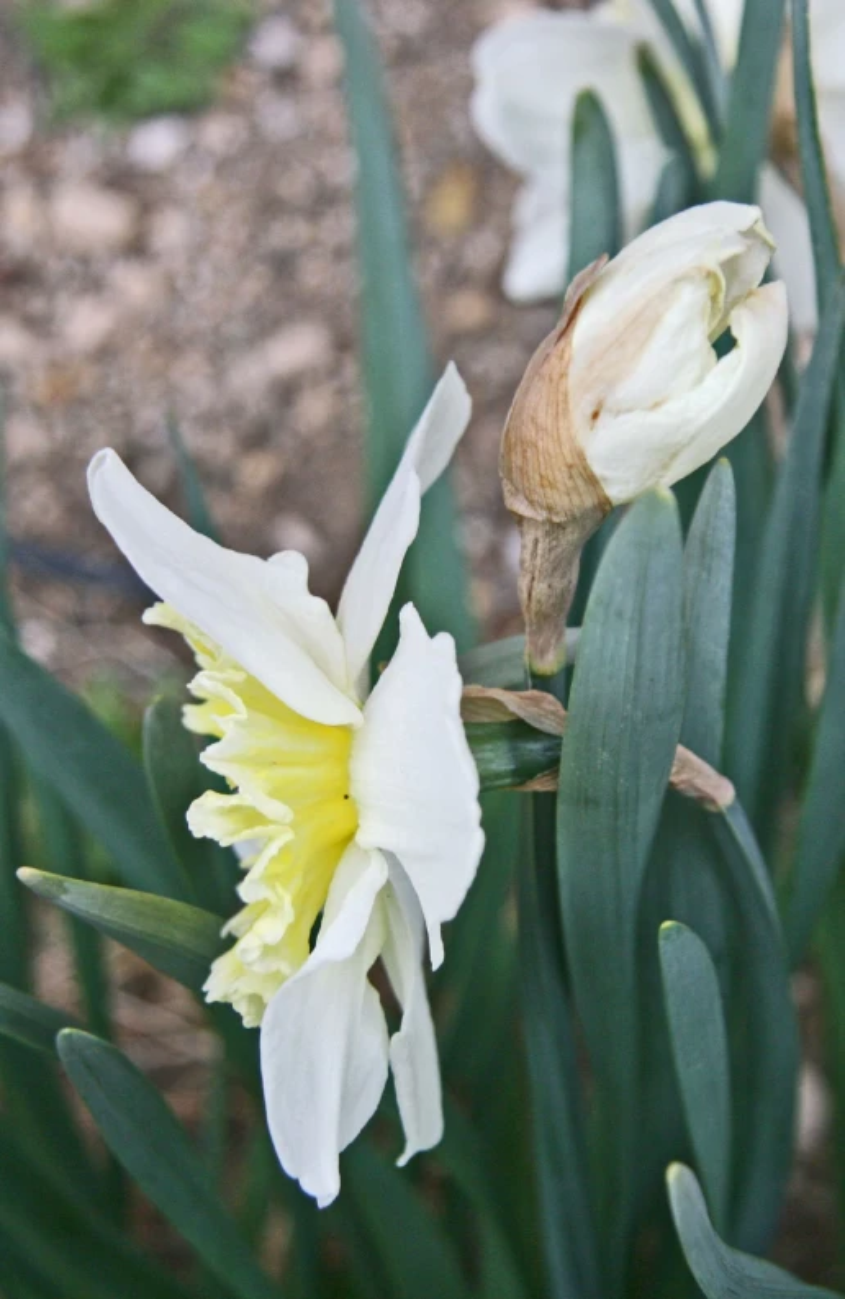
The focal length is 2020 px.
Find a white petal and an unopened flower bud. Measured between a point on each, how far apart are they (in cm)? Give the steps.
White petal: pixel (420, 775), depth ≈ 21.9 cm
Unopened flower bud: pixel (634, 390), depth ≈ 21.5 cm
Offset across the image ≈ 4.7 cm
Depth offset = 21.9 - 21.5 = 0.4 cm
Straight-line distance = sqrt(offset across the image^2 + depth offset^2) = sqrt(4.7^2 + 0.4^2) = 4.7 cm
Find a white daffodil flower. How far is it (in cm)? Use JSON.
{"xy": [325, 798], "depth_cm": 24.2}
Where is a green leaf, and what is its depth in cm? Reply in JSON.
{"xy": [616, 813], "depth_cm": 24.0}
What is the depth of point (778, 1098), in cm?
29.2
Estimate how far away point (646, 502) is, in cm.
21.8
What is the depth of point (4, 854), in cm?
31.8
